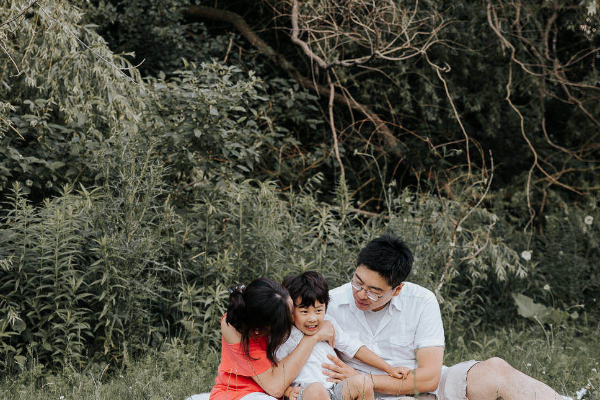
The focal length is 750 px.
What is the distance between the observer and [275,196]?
5681 millimetres

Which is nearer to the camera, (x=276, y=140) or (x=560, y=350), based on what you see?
(x=560, y=350)

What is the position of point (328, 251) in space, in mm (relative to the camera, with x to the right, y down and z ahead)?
(214, 387, 5645)

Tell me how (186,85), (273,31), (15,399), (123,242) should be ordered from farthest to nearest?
(273,31) > (186,85) > (123,242) > (15,399)

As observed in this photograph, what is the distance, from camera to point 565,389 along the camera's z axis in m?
4.39

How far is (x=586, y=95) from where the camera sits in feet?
25.7

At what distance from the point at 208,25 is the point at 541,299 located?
4.59 m

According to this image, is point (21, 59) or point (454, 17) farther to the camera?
point (454, 17)

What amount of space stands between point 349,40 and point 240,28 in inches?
57.1

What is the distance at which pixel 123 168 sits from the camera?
499 centimetres

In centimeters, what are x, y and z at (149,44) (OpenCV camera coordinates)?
(-145, -150, 744)

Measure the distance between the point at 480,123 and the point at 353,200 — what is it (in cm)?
196

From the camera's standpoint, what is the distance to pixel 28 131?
565 centimetres

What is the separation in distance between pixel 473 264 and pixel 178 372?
110 inches

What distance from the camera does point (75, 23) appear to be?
18.4 ft

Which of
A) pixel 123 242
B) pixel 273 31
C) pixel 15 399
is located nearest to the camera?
pixel 15 399

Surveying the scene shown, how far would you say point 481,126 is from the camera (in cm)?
827

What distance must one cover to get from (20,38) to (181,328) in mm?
2282

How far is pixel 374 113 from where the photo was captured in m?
7.74

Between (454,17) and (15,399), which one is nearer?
(15,399)

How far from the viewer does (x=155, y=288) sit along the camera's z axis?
501 cm

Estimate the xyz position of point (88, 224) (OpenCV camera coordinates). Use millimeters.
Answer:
(-1339, 160, 4908)

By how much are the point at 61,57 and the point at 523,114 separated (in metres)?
4.88
